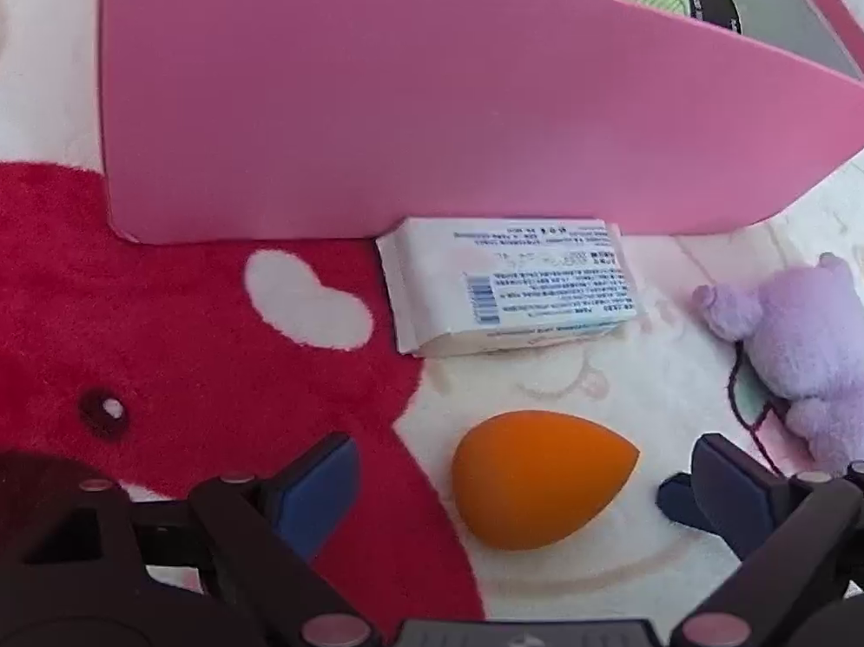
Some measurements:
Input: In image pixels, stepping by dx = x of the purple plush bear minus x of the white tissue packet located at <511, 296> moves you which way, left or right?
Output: right
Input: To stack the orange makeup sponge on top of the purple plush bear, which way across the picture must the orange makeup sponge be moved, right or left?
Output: right
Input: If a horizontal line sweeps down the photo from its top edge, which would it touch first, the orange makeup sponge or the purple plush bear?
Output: the purple plush bear
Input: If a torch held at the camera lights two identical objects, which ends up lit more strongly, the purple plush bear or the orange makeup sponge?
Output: the orange makeup sponge
